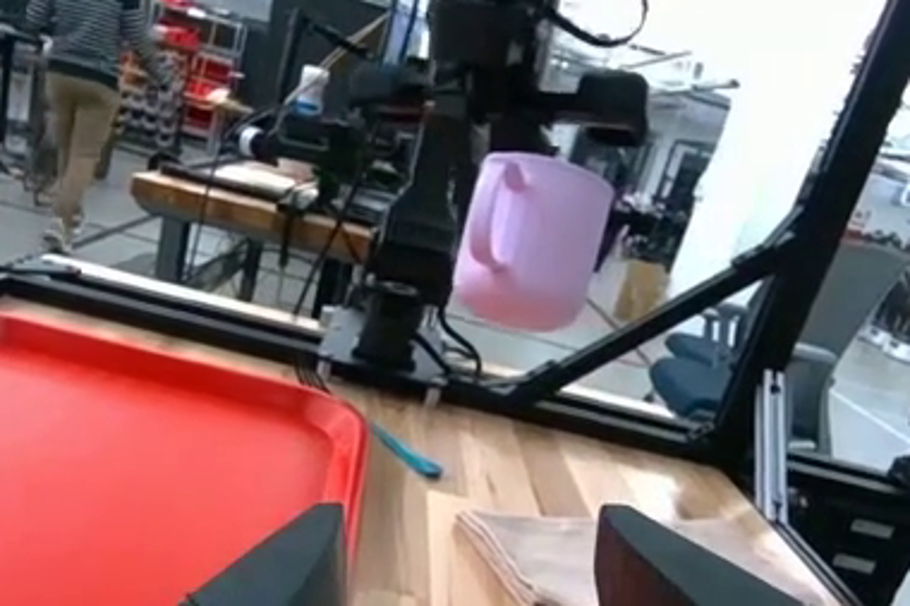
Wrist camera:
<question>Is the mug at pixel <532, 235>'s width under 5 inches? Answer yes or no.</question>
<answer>yes</answer>
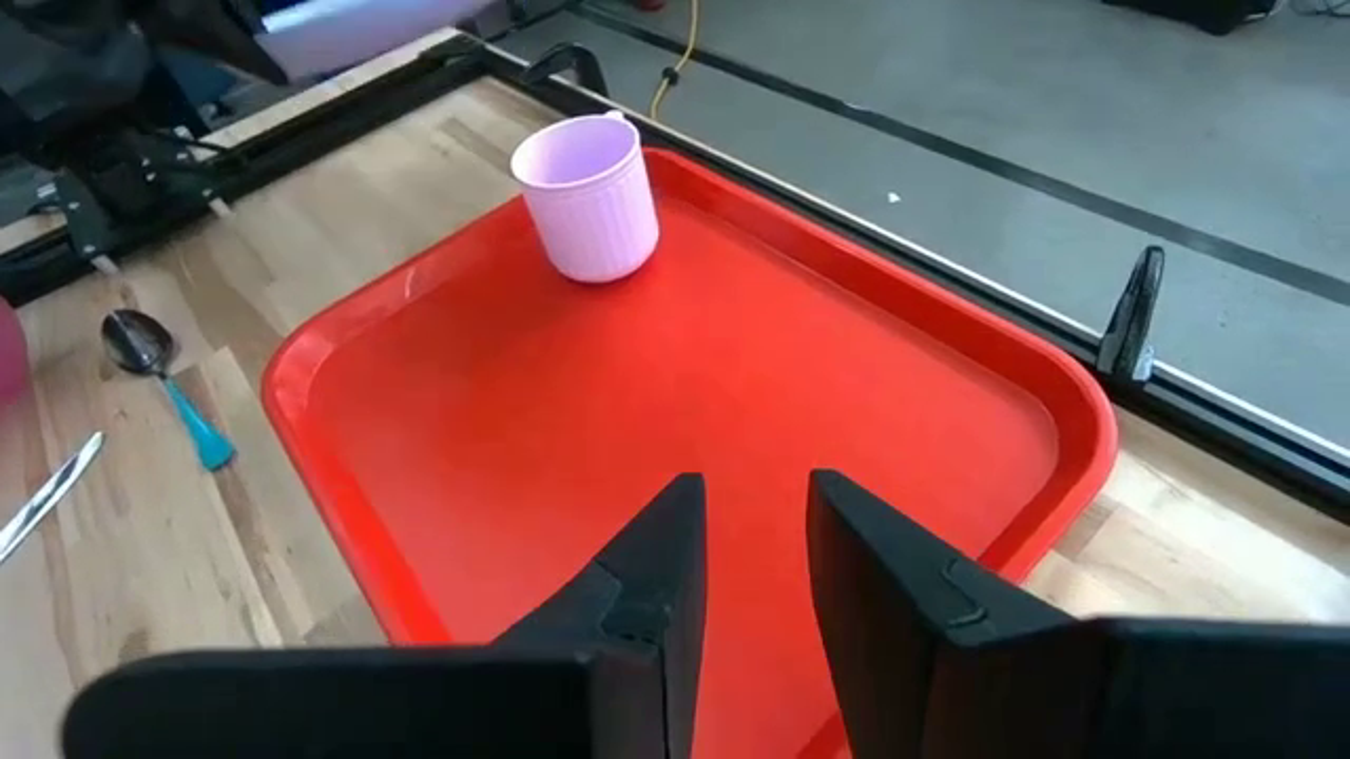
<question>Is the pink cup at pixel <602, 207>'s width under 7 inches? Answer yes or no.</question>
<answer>yes</answer>
